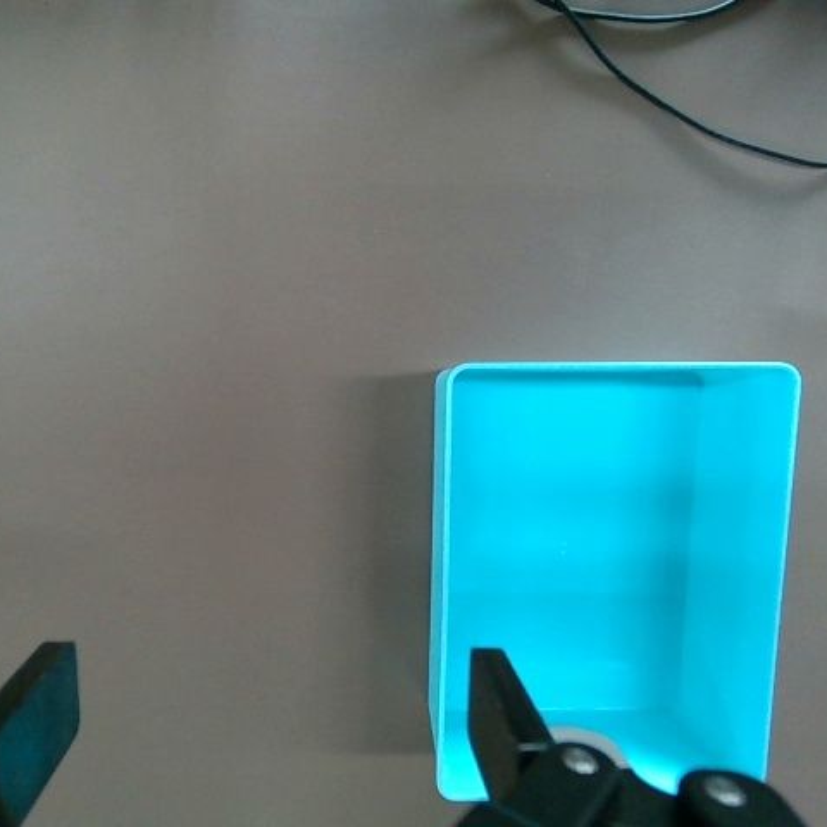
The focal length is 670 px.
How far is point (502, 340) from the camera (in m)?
0.542
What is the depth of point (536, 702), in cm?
57.8
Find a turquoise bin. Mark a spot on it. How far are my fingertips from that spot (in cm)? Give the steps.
Where the fingertips would meet: pixel (278, 659), depth ≈ 16.4 cm
Turquoise bin: pixel (612, 498), depth ≈ 55.6 cm
Forward = object depth - fingertip depth = 55.6 - 16.4 = 39.2 cm
Right of the fingertips ≈ 25.3 cm
Down from the fingertips ≈ 0.9 cm
Total distance = √(forward² + right² + down²) = √(39.2² + 25.3² + 0.9²) = 46.7 cm
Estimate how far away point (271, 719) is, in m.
0.582
